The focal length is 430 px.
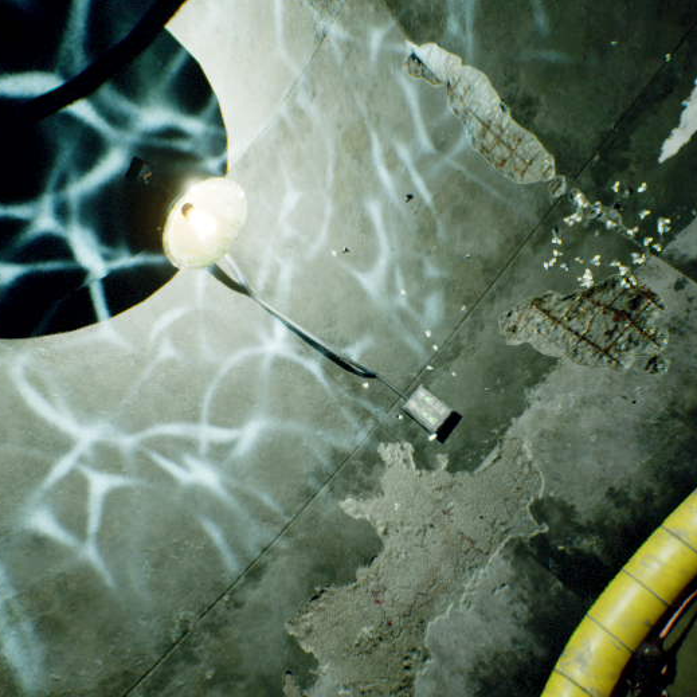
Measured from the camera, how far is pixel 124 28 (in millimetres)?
1935

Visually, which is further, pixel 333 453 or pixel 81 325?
pixel 333 453

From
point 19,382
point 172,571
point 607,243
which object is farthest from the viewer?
point 607,243

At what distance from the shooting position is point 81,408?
2803mm

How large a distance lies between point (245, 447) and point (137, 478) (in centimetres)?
83

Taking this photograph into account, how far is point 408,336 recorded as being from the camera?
4.07 m

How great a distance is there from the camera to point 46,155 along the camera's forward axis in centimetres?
189

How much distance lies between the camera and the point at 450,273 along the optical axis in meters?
4.00

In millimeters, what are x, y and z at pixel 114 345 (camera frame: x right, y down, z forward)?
(-1503, -7, 2855)

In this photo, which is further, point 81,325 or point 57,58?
point 81,325

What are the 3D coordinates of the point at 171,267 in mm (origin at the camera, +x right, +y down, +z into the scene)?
(-1162, -521, 2932)

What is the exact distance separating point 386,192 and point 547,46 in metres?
1.65

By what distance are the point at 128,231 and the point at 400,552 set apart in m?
3.22

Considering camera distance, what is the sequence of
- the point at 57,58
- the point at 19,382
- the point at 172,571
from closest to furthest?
1. the point at 57,58
2. the point at 19,382
3. the point at 172,571

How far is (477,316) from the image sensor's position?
4039mm

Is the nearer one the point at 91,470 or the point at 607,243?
the point at 91,470

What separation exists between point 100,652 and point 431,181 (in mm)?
4201

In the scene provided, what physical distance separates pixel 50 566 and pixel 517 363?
3.88 metres

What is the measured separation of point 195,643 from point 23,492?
157 cm

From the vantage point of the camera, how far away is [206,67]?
2.20 metres

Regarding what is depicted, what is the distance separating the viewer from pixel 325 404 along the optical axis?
12.9 feet

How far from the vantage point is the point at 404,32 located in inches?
122

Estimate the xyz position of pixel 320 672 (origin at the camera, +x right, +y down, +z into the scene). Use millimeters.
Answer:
(-213, 2494, 3164)
